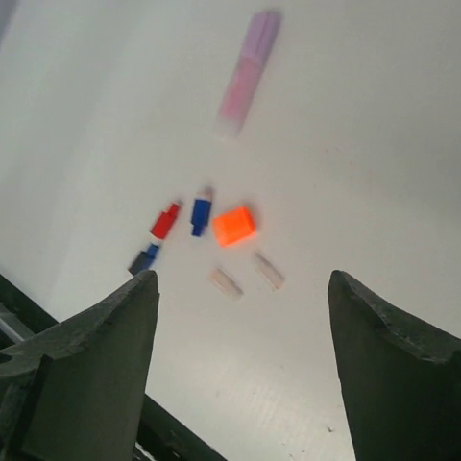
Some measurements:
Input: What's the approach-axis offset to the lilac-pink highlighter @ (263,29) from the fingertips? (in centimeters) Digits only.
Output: 28.8
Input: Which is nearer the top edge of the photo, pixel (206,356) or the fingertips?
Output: the fingertips
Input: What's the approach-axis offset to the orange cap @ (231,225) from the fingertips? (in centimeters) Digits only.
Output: 14.3
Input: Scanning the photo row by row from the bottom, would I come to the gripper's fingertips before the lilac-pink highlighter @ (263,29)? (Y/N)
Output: Y
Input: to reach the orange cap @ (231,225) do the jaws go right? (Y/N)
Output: N
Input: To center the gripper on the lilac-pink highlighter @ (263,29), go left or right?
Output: right
